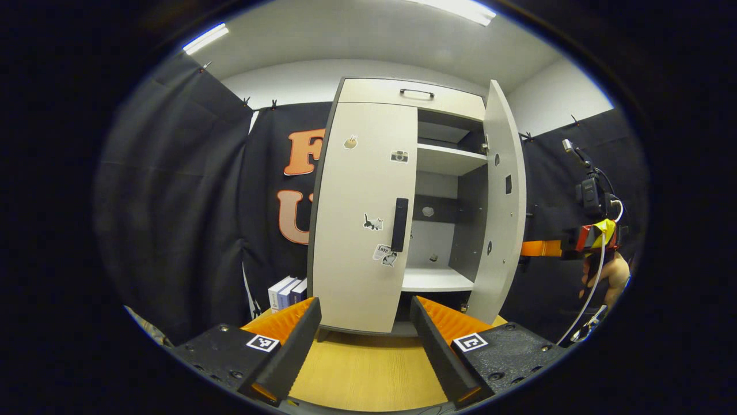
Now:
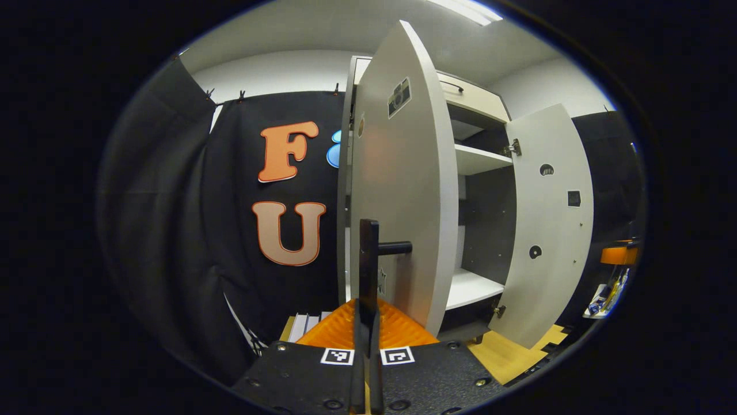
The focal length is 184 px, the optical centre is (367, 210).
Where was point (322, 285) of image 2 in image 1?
hidden
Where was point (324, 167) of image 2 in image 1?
hidden
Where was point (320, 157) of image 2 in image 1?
hidden
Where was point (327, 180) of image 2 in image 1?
hidden
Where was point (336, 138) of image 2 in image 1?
hidden
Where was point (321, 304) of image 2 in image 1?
hidden
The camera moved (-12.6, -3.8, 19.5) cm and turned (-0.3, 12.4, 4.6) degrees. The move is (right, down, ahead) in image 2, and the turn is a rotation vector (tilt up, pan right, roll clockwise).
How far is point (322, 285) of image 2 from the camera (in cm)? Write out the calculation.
Match in image 1: hidden, so can't triangulate
Depth ≈ 39.5 cm
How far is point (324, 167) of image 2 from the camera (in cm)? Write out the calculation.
Match in image 1: hidden, so can't triangulate
Depth ≈ 39.1 cm
